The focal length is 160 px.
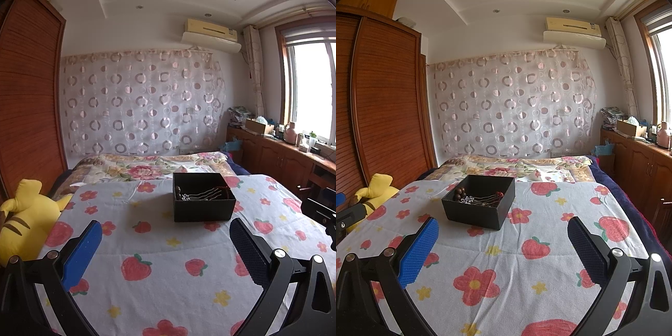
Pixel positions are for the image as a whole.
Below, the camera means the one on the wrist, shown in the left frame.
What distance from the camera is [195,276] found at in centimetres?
19.9

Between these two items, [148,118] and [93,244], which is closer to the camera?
[93,244]

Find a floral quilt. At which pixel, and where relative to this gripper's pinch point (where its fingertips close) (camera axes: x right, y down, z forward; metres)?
[146, 168], offset (-0.176, -0.038, 1.158)

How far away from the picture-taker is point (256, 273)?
6.1 centimetres

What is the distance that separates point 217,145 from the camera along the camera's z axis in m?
2.369

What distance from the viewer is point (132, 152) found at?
2.192 m

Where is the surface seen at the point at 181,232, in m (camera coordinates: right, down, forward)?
(0.027, 0.126, 0.292)

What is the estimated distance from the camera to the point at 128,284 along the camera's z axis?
183mm

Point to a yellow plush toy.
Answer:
[24, 219]

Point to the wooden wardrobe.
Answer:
(19,116)

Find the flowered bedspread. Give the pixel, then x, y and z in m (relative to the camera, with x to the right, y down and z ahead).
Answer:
(161, 258), at (-0.010, 0.150, 0.233)

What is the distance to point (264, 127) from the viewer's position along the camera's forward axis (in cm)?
156.9

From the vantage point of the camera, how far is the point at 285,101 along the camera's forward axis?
58.72 inches

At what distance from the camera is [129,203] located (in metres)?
0.381

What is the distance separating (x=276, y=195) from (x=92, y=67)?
2321 mm

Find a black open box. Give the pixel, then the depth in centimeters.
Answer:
(204, 200), 29.7 centimeters

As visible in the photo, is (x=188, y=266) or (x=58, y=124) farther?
(x=58, y=124)

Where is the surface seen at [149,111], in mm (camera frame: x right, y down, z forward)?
(-242, -762, 2030)

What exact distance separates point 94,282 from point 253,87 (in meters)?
2.581

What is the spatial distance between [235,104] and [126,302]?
260.9 centimetres

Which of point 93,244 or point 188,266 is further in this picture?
point 188,266

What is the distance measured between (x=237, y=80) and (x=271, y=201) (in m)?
2.361
